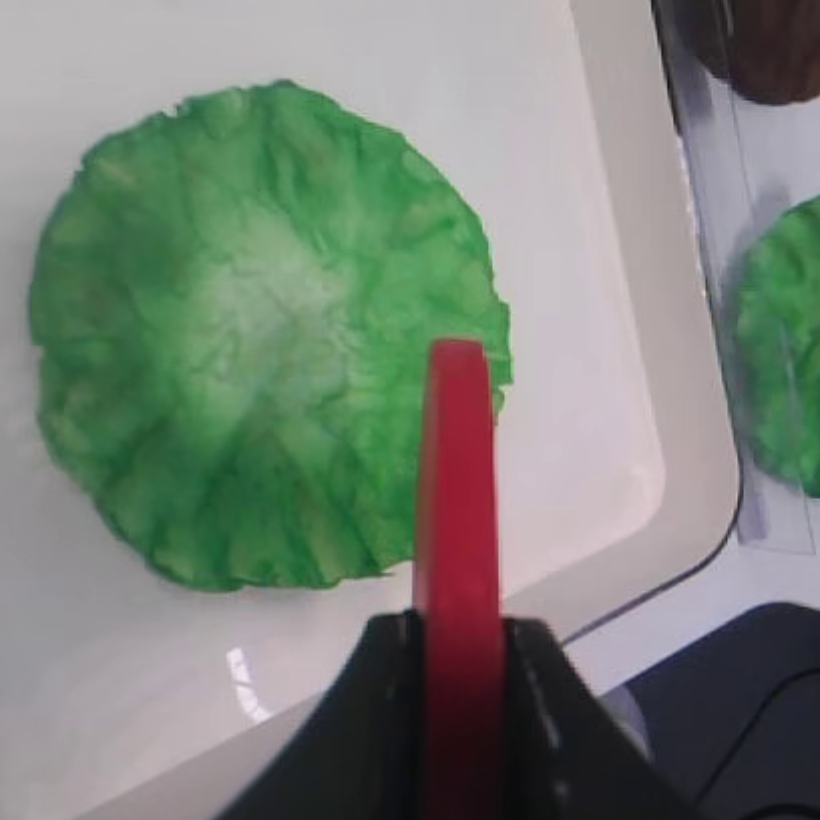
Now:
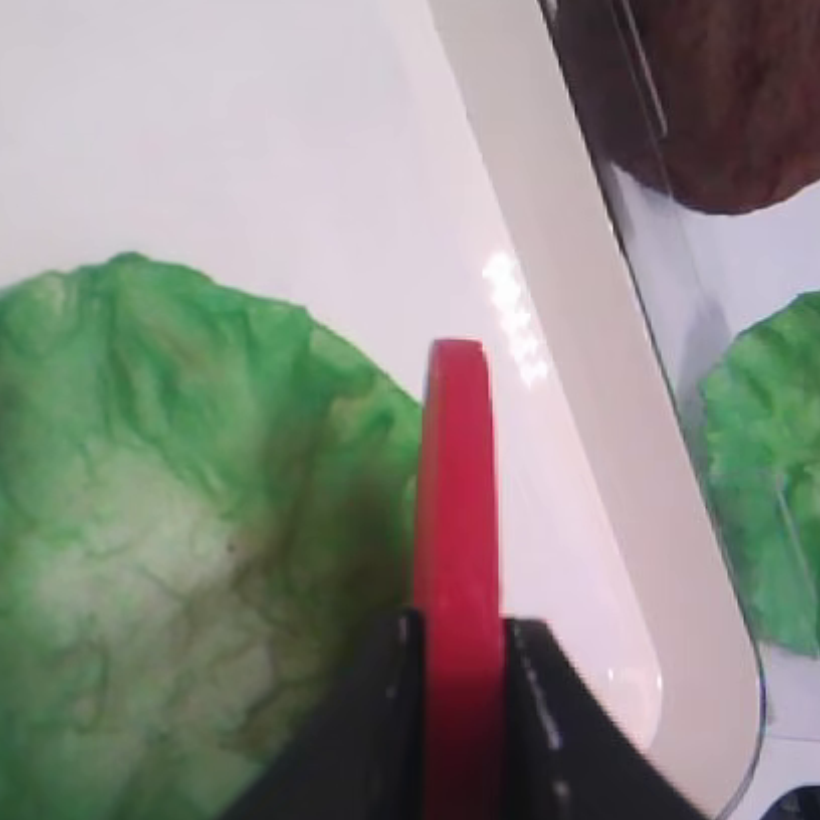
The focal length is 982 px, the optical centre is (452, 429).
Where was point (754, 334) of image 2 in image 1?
[797, 213]
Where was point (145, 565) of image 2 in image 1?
[269, 287]
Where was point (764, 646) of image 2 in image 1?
[763, 472]
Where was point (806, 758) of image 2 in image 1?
[794, 579]
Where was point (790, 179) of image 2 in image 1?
[814, 80]
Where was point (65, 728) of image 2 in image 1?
[209, 375]
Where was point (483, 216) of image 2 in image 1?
[568, 84]
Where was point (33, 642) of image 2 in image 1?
[196, 318]
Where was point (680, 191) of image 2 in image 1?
[736, 83]
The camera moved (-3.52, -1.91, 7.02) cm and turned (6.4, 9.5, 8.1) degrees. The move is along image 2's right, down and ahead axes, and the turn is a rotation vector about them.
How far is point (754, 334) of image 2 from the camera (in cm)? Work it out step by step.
Match in image 1: (797, 213)
Lens distortion: small
Corrected for the turn = (797, 213) rotated by (-6.4, -9.5, -8.1) degrees = (594, 299)
Shift in x = 594 - 754 = -160 px
Pixels from centre = 594 - 452 = 142 px
Depth = (focal length * move right - pixels from centre * move ahead) / shift = (982 * (-3.52) - 142 * 7.02) / (-160) = (-3456.64 - 996.84) / (-160) = -4453.48 / (-160) = 27.8 cm
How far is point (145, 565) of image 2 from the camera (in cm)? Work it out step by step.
Match in image 1: (269, 287)
Lens distortion: small
Corrected for the turn = (269, 287) rotated by (-6.4, -9.5, -8.1) degrees = (85, 433)
Shift in y = 433 - 565 = -132 px
Pixels from centre = 433 - 429 = 4 px
Depth = (focal length * move down - pixels from centre * move ahead) / shift = (982 * (-1.91) - 4 * 7.02) / (-132) = (-1875.62 - 28.08) / (-132) = -1903.7 / (-132) = 14.4 cm
